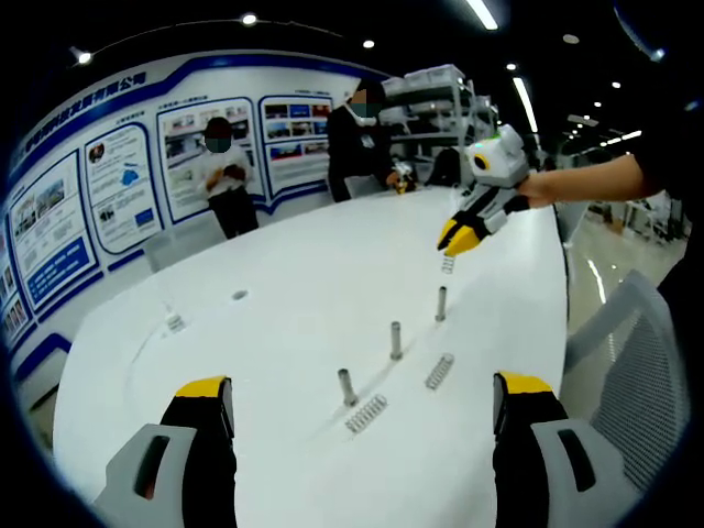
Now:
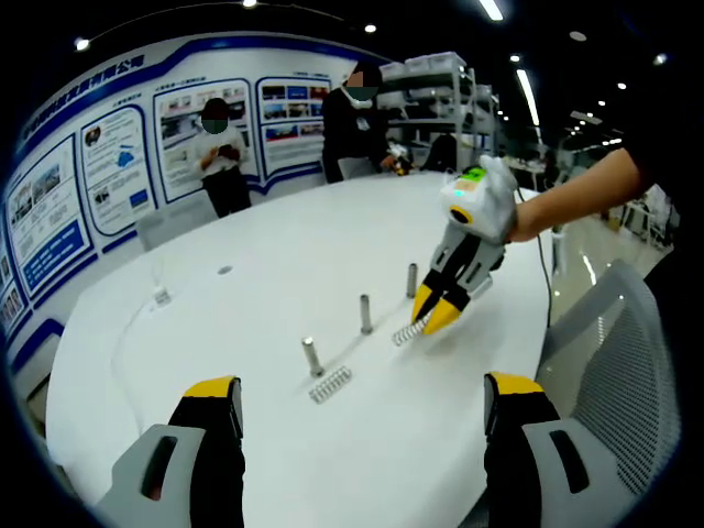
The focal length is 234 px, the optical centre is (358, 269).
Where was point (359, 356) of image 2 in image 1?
[391, 383]
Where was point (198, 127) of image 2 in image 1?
[202, 146]
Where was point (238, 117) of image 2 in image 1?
[241, 136]
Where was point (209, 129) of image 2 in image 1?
[213, 148]
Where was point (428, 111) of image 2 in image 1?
[429, 125]
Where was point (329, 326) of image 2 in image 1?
[357, 353]
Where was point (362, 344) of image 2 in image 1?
[393, 370]
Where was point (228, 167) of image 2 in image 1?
[234, 187]
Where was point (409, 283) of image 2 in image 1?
[439, 306]
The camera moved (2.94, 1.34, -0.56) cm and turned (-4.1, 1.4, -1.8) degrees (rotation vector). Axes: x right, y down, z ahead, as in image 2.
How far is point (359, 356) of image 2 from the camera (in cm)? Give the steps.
In image 1: (391, 383)
Lens distortion: too large to triangulate
Estimated depth ≈ 27.2 cm
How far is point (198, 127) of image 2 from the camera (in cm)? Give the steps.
In image 1: (202, 146)
Lens distortion: too large to triangulate
Estimated depth ≈ 137.4 cm
